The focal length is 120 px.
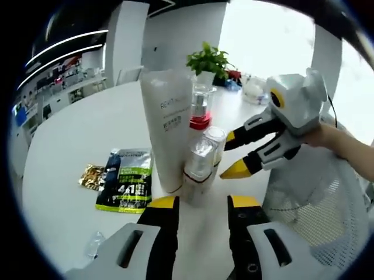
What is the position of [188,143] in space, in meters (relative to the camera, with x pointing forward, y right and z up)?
(0.134, -0.012, 0.000)

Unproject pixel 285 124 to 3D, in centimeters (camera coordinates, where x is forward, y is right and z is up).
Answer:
(14.0, 12.0, 2.7)

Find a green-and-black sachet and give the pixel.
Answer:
(125, 181)

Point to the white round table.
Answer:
[76,146]

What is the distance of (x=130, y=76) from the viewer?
0.98 metres

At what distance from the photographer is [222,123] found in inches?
17.36

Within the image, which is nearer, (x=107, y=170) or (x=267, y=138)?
(x=107, y=170)

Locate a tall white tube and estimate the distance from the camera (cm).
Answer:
[169, 125], 10.7 cm

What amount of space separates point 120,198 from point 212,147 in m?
0.18

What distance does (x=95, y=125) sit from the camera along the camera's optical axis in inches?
12.97

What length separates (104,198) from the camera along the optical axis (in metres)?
0.16

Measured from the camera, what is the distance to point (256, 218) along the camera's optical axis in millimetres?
67

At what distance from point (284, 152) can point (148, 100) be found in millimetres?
163

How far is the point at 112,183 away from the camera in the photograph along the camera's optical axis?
18.9 centimetres

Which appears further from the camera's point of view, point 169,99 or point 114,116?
point 114,116

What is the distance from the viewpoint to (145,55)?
235.0 centimetres

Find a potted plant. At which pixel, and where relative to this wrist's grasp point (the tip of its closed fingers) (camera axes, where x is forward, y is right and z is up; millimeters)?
(209, 61), offset (653, 78, 664)

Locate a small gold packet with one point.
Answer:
[91, 176]

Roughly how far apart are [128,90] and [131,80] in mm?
547

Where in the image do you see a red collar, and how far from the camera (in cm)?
[199,124], 14.8 cm

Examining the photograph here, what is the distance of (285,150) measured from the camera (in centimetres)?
13.4

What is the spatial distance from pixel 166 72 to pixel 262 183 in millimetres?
269
